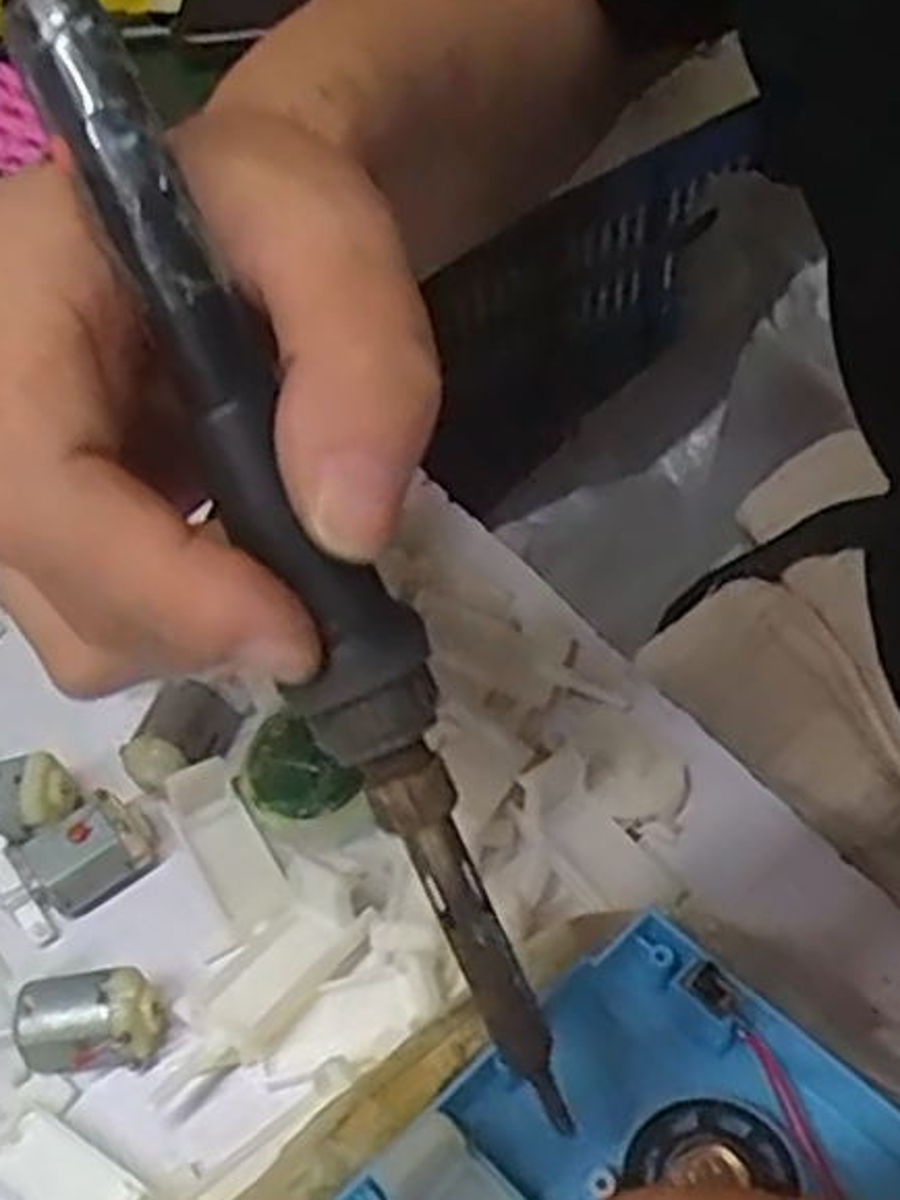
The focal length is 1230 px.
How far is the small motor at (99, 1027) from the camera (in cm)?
26.0
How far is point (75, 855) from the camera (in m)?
0.28
